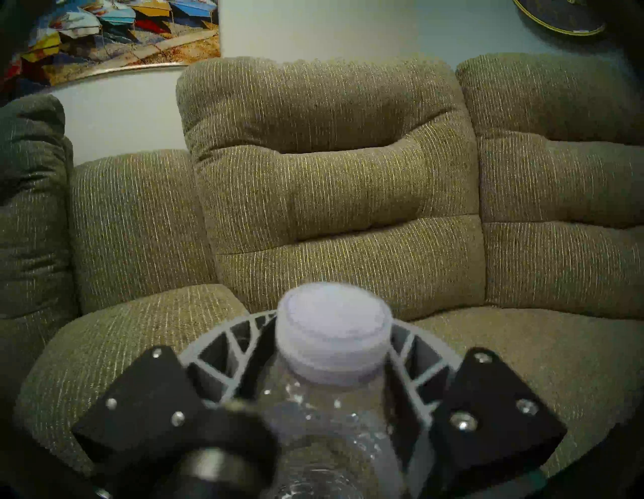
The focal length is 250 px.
Q1. Tell me the distance from the camera to pixel [98, 166].
[1] 19 in
[2] 2 in
[3] 4 in
[4] 9 in
A1. [1]

Q2. Distance of pixel [511, 300] from the lens?
[1] 10 in
[2] 5 in
[3] 3 in
[4] 20 in
A2. [4]

Q3. Depth to pixel [410, 291], please.
[1] 38 in
[2] 20 in
A3. [2]

Q4. dist pixel [410, 291] to pixel [518, 256]?
[1] 11 in
[2] 20 in
[3] 6 in
[4] 3 in
A4. [1]

